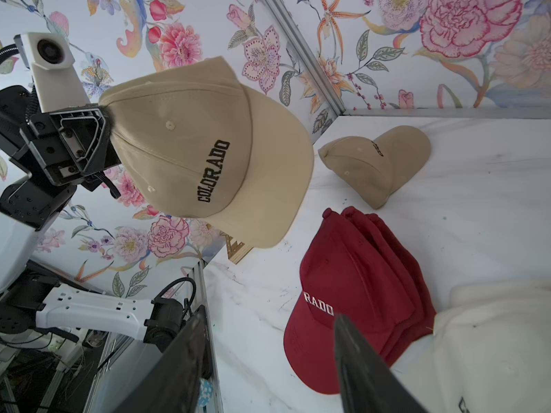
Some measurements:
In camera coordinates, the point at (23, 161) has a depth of 27.7cm.
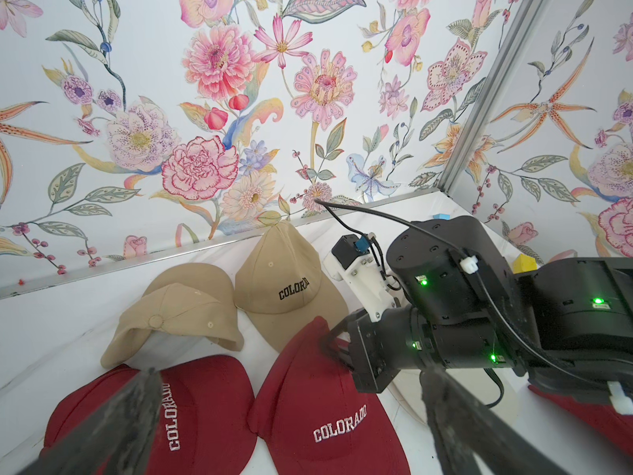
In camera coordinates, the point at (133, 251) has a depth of 55.0cm.
